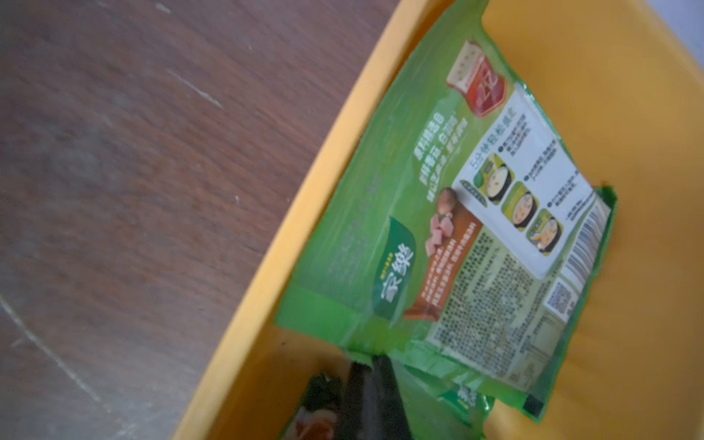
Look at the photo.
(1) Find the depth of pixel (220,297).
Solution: 107 mm.
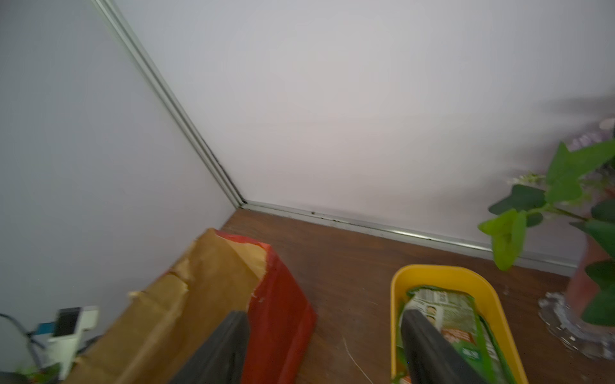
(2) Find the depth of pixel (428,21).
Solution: 269 mm.
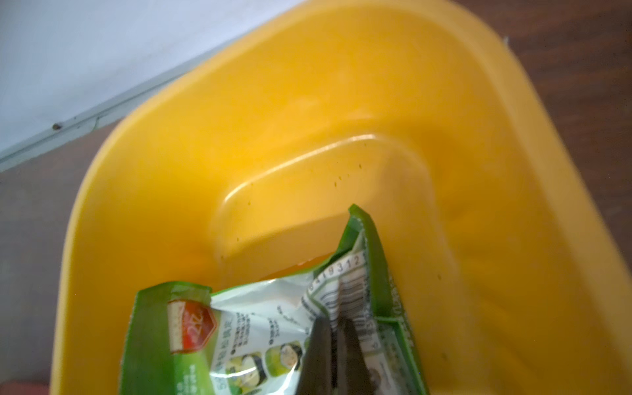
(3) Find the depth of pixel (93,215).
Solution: 95 mm.
